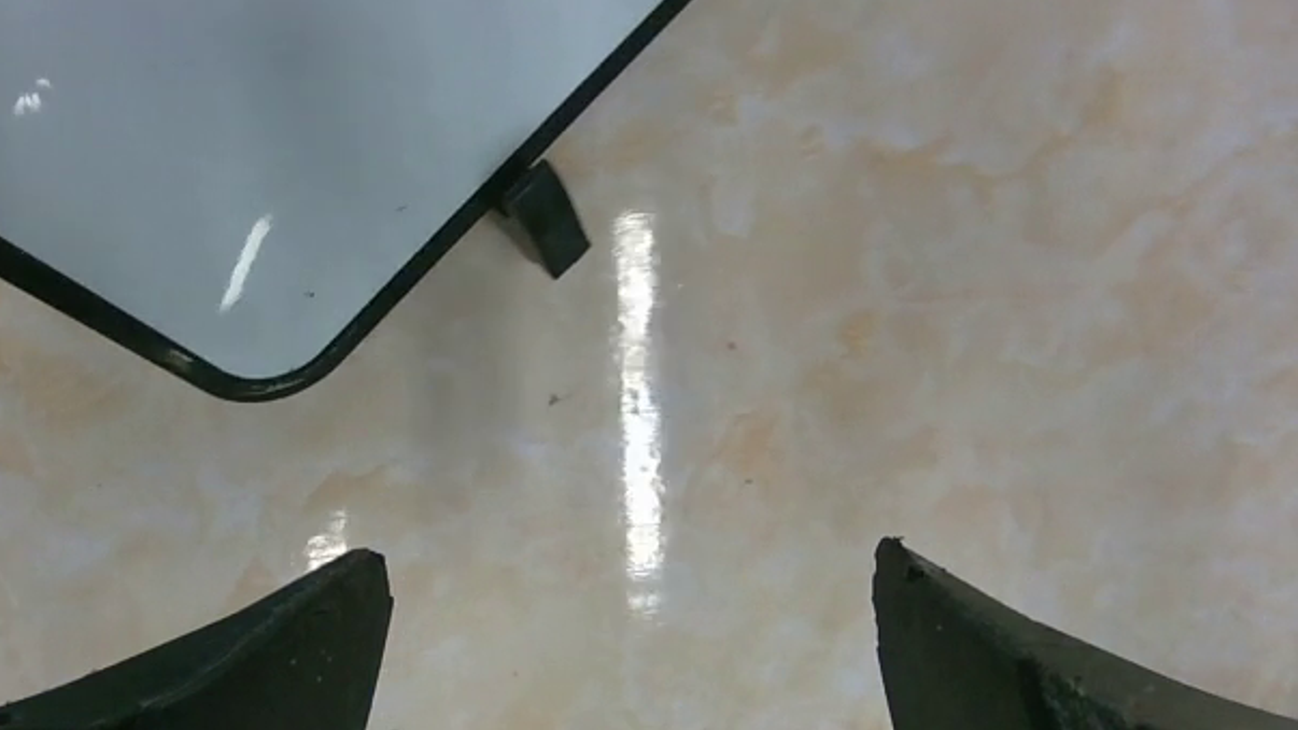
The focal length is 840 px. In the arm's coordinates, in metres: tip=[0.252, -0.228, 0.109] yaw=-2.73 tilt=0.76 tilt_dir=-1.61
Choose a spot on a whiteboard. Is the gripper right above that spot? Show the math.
Whiteboard: pixel (224, 134)
Going straight down, the gripper lands at: (505, 469)
Offset right in the picture ≈ -0.060 m
Offset up in the picture ≈ 0.075 m
Picture right, in the arm's axes = (cos(yaw), sin(yaw)) = (cos(-2.73), sin(-2.73)) = (-0.916, -0.400)
Picture up, in the arm's axes = (-sin(yaw), cos(yaw)) = (0.400, -0.916)
Move = offset right × picture right + offset up × picture up = -0.060 × (-0.916, -0.400) + 0.075 × (0.400, -0.916) = (0.085, -0.045) m
Goal = tip + move = (0.252, -0.228) + (0.085, -0.045) = (0.337, -0.273) m
Distance to move = √(0.085² + (-0.045)²) = 0.096 m
Lined up (within 0.02 m)? 0.096 ≥ 0.02, so no
